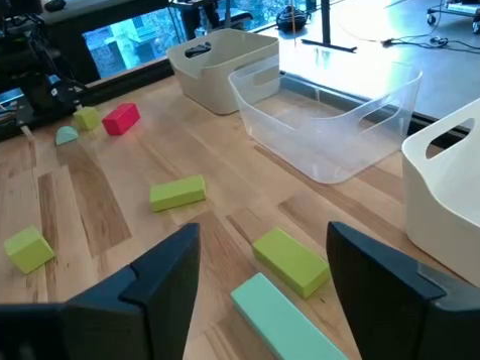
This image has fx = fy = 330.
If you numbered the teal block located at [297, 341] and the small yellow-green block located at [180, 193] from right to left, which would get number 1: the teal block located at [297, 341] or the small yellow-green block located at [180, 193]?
the teal block
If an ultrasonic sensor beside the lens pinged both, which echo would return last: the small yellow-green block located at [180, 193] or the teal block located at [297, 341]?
the small yellow-green block
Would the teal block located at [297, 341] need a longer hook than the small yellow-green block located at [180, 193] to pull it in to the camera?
no
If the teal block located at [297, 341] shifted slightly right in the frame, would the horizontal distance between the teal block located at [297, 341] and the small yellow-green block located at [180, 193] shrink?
no
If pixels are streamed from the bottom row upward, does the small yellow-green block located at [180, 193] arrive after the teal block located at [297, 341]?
yes
